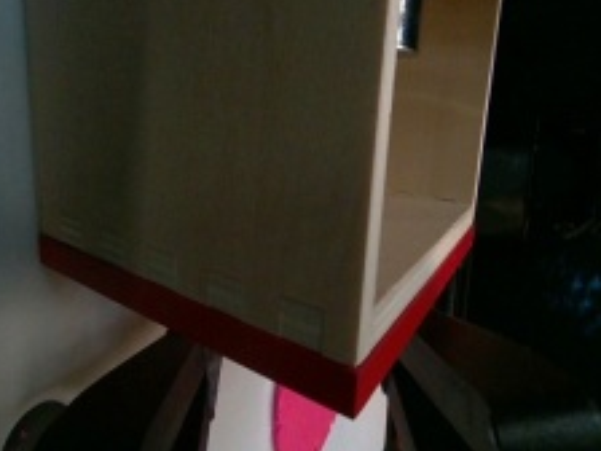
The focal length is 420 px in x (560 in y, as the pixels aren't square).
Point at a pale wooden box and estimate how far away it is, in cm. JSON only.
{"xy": [210, 84], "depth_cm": 6.7}
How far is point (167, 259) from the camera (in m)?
0.076
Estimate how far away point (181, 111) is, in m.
0.070
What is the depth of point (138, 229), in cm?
7.9
